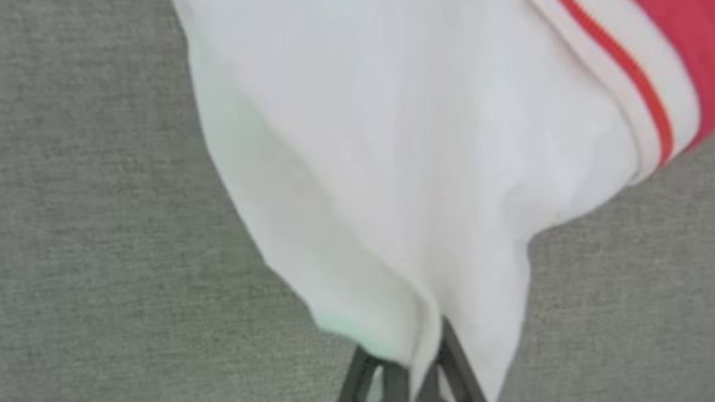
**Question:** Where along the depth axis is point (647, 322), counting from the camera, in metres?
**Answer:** Estimated at 0.168 m.

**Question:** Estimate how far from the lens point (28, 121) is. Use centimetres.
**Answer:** The camera is 13.4 cm from point (28, 121).

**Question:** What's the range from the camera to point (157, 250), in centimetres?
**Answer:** Looks like 14.3 cm.

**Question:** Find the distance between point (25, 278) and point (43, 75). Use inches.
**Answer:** I get 1.8 in.

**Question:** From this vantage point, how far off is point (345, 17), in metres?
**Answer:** It's about 0.107 m away.

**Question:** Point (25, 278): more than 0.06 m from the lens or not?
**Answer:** yes

